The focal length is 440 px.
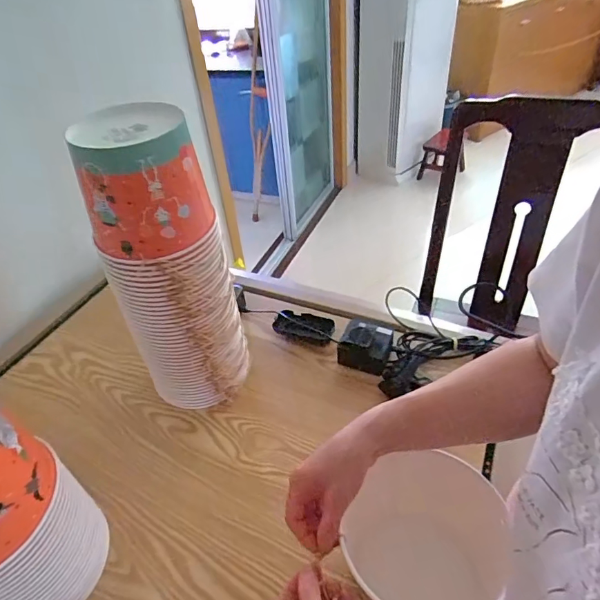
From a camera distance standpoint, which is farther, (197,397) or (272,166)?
(272,166)

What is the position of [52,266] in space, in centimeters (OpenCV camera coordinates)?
(-45.3, -6.2, 79.0)

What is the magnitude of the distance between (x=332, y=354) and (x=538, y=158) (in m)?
0.768

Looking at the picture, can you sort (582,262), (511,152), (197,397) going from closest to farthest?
(582,262) < (197,397) < (511,152)

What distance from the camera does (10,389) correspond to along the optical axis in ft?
2.509

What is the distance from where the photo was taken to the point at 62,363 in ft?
2.622

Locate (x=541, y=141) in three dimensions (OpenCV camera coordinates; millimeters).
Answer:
(579, -380, 1089)

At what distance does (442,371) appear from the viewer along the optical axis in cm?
70.4

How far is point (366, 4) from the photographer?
2271 millimetres

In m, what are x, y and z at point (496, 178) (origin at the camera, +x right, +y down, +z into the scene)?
(1.043, -0.650, 2.411)

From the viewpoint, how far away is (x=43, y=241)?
750 millimetres

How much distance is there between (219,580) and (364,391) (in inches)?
12.92

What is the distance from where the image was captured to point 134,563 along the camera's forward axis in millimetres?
554

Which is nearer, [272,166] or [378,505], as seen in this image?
[378,505]

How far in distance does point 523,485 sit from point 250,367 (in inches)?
18.93

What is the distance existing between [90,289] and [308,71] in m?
1.686

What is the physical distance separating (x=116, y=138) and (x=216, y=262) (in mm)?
186

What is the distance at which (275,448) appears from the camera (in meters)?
0.651

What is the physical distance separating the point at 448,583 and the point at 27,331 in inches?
31.18

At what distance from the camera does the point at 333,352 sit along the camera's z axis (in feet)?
2.512

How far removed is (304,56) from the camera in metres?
2.021

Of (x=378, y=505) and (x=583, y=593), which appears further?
(x=378, y=505)

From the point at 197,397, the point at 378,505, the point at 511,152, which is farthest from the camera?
the point at 511,152
